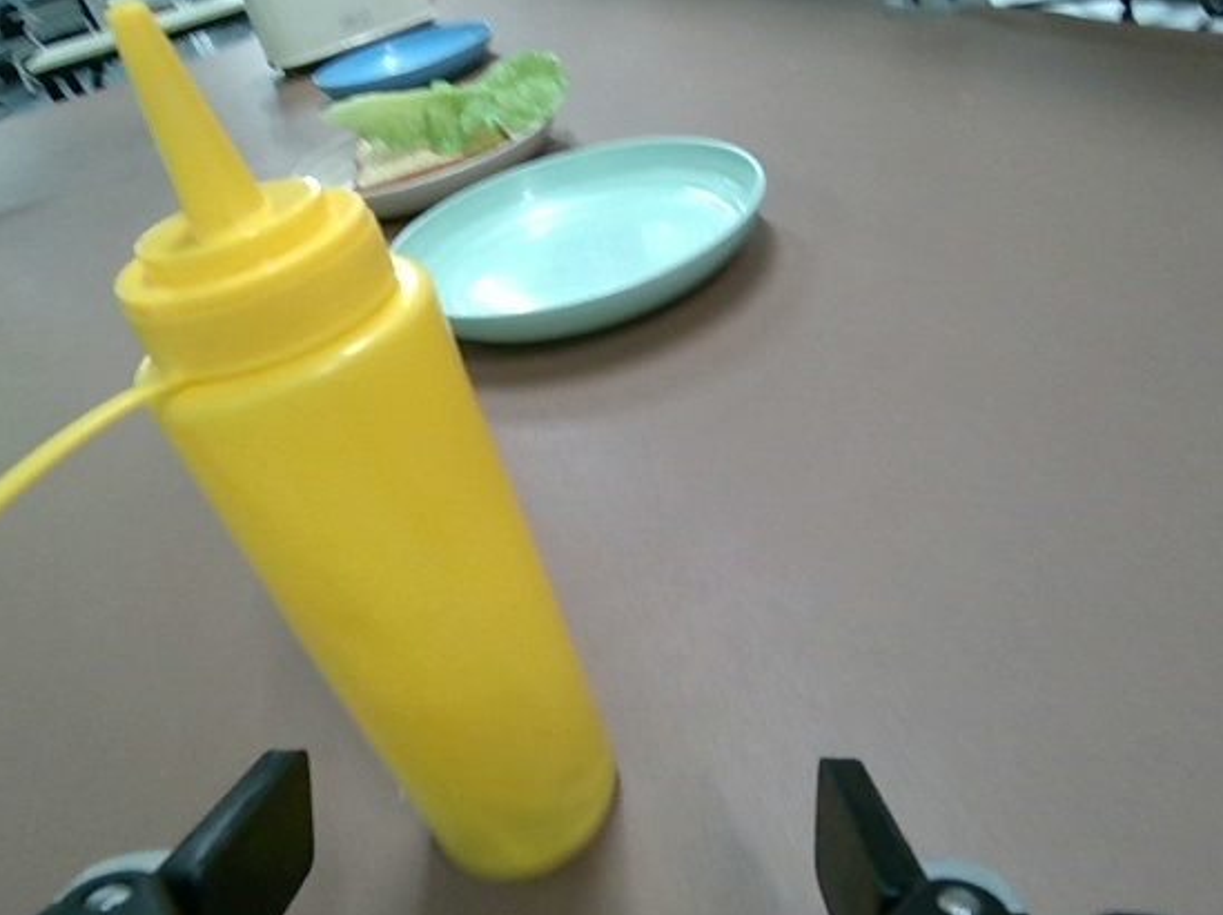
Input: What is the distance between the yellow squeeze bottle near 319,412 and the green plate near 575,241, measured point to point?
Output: 0.357 m
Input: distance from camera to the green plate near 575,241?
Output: 0.457 m
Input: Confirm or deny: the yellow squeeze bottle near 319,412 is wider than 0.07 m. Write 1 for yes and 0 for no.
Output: 0
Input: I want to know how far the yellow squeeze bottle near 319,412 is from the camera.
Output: 0.117 m
